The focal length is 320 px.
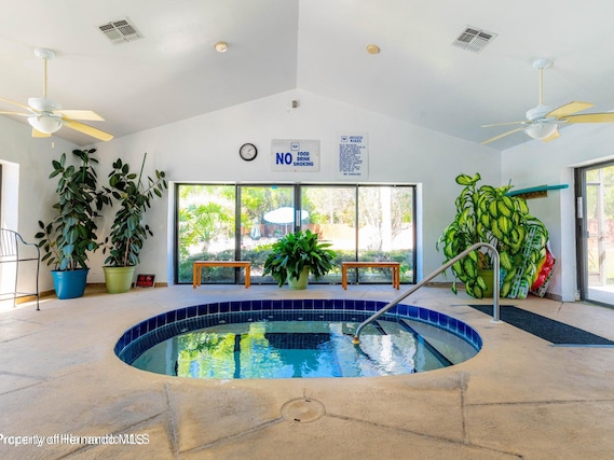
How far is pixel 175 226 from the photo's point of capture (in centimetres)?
570

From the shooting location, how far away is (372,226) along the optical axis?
589 cm

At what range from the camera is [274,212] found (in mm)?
5766

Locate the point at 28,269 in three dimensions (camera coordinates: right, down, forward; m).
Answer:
(-3.97, 0.57, 4.40)

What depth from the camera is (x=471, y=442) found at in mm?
1446

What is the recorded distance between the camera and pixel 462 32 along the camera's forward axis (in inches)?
128

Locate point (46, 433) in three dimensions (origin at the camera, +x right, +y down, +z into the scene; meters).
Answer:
(-1.22, 0.96, 1.45)

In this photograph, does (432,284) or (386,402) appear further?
(432,284)

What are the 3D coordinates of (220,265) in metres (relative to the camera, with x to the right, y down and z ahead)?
(-1.43, 0.58, 5.18)

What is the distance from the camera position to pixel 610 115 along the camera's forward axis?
309 cm

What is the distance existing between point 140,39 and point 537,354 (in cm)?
469

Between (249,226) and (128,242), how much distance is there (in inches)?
77.5

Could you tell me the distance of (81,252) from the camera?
4.44m

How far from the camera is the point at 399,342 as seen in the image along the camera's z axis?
3371 mm

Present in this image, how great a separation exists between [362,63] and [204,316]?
398cm

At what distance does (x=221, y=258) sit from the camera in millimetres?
5729

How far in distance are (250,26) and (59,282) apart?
14.0ft

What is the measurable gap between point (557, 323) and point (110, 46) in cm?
550

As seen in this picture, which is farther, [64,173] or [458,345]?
[64,173]

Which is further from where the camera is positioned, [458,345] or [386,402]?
[458,345]

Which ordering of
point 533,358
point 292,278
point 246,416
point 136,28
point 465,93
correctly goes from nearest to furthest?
point 246,416 < point 533,358 < point 136,28 < point 465,93 < point 292,278

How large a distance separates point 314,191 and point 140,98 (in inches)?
121

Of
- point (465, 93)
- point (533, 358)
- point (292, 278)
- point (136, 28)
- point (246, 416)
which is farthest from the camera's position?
point (292, 278)
